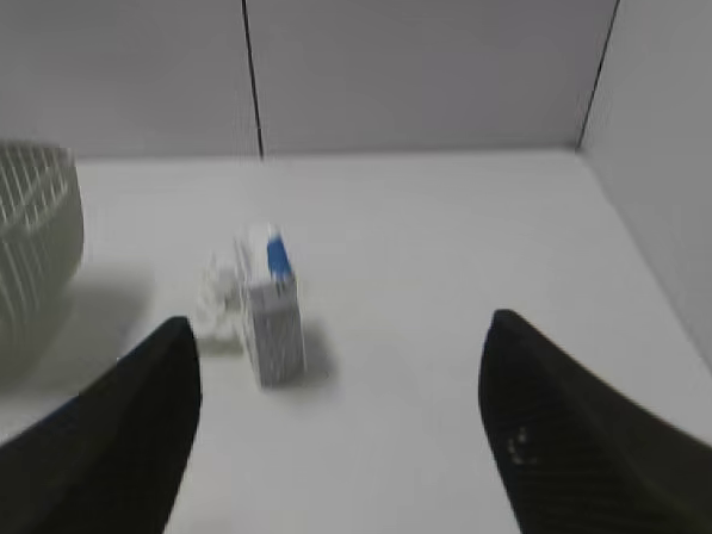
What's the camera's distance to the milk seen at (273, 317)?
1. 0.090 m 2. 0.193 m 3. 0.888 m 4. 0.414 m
4.
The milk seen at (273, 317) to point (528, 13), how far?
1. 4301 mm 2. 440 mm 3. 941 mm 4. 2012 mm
2.
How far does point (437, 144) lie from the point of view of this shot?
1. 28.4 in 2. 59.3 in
1.
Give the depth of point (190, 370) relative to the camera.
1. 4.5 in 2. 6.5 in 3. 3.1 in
1.
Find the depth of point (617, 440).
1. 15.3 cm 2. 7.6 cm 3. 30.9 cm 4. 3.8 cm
2.
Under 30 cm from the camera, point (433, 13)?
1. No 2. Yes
1.
